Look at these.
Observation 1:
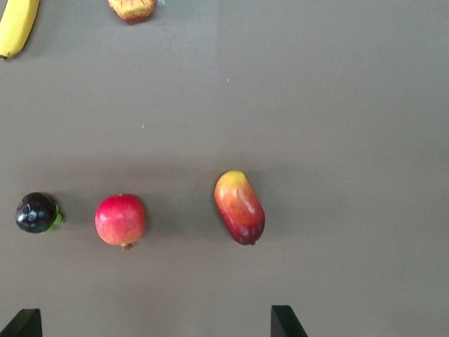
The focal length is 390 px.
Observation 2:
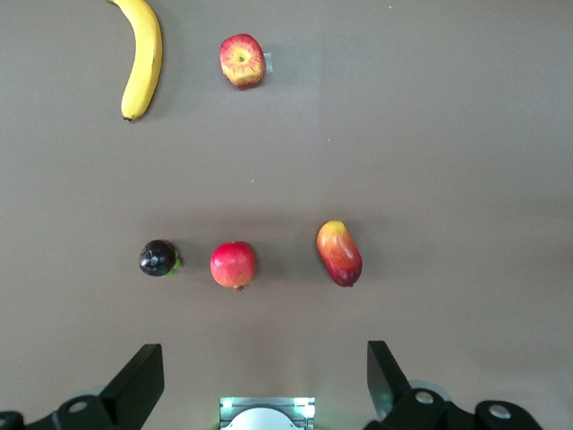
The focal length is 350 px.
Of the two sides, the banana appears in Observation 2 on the left.
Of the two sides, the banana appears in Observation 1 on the left.
